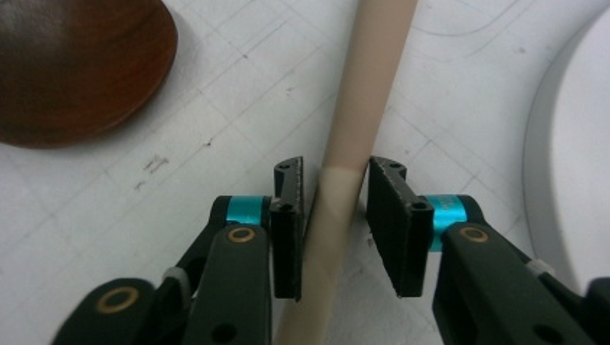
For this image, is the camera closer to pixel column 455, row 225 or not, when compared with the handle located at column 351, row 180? yes
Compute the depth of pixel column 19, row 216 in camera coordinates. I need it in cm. 11.6 centimeters
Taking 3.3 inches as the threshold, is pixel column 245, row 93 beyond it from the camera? yes
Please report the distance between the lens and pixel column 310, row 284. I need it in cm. 8.6 centimeters
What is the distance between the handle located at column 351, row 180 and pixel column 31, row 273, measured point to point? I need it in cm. 11.6 centimeters
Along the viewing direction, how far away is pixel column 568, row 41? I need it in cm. 12.3 centimeters
